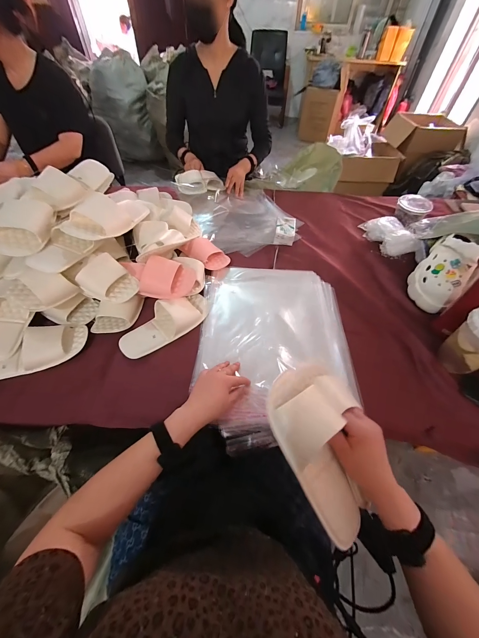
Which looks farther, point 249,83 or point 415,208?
point 249,83

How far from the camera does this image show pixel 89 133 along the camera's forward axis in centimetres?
131.2

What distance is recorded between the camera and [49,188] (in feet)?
2.136

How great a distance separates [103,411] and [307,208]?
1037 mm

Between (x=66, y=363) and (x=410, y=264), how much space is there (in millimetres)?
1026

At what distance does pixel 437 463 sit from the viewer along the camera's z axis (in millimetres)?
1115

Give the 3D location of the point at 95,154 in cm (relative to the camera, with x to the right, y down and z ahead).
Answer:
(-80.3, -91.9, 137.5)

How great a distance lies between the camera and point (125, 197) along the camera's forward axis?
86.9 centimetres

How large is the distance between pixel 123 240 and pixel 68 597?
0.798 m

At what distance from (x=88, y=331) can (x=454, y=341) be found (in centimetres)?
85.9

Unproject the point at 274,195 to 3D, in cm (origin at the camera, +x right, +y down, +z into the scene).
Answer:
(15.6, -55.3, 110.2)

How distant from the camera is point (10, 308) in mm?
596

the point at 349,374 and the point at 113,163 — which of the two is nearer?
the point at 349,374

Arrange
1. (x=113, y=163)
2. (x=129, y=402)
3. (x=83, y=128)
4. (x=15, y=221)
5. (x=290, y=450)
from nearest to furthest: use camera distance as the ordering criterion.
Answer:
(x=290, y=450) < (x=129, y=402) < (x=15, y=221) < (x=83, y=128) < (x=113, y=163)

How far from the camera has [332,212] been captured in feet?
3.388

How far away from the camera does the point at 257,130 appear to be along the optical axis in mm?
1150

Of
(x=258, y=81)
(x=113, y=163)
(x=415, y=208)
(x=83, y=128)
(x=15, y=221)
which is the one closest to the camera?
(x=15, y=221)

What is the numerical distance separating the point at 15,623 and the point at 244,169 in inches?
51.80

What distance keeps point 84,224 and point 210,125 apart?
0.900m

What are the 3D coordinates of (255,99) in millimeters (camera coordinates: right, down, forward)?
(67, -949, 1062)

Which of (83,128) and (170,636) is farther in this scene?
(83,128)

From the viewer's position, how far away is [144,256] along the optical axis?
2.073 ft

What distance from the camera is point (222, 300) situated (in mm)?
659
